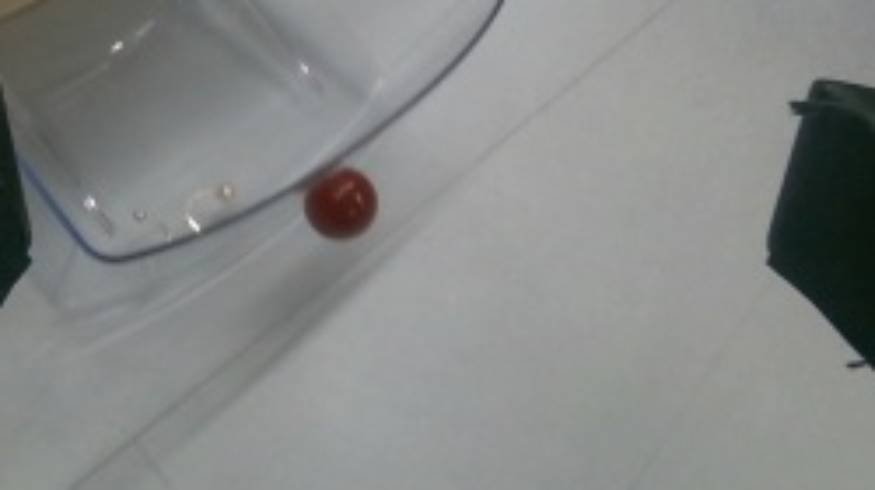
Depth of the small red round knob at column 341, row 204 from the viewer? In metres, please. About 0.172 metres
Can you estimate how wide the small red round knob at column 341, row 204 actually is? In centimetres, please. About 1.6 centimetres
